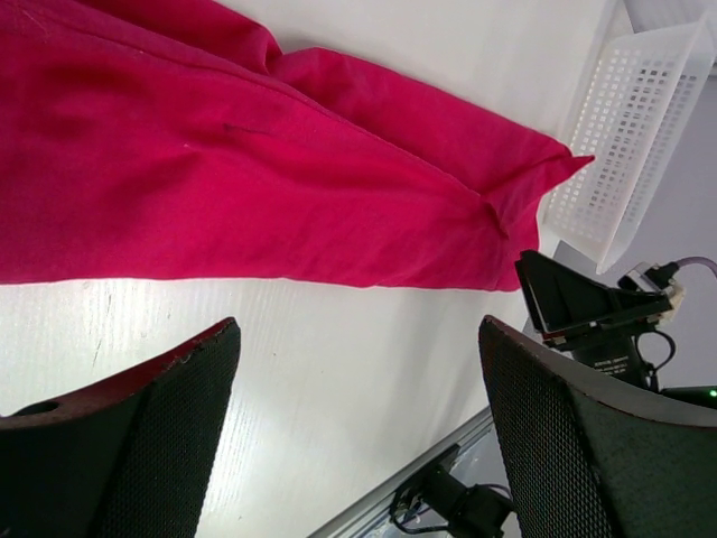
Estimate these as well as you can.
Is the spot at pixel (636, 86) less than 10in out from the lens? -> no
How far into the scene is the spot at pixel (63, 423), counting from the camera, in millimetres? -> around 63mm
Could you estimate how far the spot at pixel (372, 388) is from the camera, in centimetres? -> around 46.1cm
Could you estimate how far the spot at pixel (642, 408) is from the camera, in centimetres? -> around 7.0cm
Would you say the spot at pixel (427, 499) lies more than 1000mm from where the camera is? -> no
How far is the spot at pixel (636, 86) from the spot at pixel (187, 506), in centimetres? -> around 66.8cm
